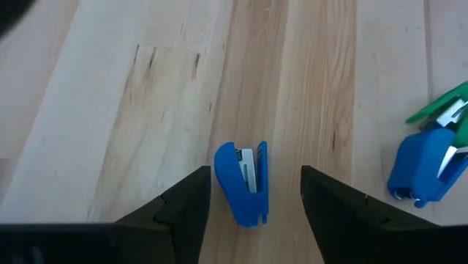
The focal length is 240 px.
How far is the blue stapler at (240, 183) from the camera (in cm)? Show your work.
Actual size ≈ 3.5 cm
Edges: (240, 148), (242, 225)
Apparent size = √((242 - 240)² + (225 - 148)²) = 77 px
Distance = focal length · actual size / apparent size = 240 · 3.5 / 77 = 10.9 cm
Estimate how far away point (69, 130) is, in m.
0.128
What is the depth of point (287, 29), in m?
0.145
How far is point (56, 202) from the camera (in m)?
0.119
